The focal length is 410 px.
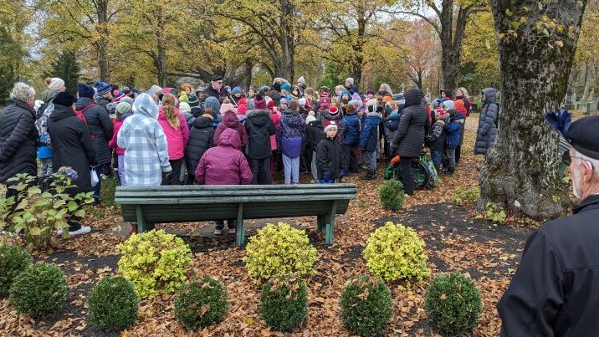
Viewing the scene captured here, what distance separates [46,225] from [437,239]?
5.03 metres

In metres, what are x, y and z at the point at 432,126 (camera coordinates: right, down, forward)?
(3.00, -0.94, 9.20)

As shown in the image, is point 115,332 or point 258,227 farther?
point 258,227

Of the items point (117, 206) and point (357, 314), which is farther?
point (117, 206)

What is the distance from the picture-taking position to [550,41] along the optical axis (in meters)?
5.69

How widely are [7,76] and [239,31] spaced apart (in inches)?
583

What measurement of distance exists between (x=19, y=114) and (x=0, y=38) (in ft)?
74.8

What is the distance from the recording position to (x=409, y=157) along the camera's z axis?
7878mm

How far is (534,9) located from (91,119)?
7084 millimetres

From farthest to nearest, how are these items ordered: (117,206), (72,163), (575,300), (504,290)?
1. (117,206)
2. (72,163)
3. (504,290)
4. (575,300)

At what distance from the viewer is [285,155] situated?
8735 millimetres

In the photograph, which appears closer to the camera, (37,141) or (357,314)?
(357,314)

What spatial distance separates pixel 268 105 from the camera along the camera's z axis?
30.5 ft

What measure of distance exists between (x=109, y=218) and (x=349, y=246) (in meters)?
4.06

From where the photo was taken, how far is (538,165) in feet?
19.9

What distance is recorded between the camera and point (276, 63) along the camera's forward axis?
71.4ft

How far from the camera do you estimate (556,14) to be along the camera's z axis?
5478mm

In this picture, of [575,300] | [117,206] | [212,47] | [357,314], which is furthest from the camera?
[212,47]

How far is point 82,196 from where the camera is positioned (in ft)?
17.6

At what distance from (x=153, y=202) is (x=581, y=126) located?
4.08 metres

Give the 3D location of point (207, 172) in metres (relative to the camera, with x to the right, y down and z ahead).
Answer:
(-1.30, 0.06, 5.88)

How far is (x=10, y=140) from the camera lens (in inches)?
223

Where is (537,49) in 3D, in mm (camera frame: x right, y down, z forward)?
(3384, -1689, 5774)
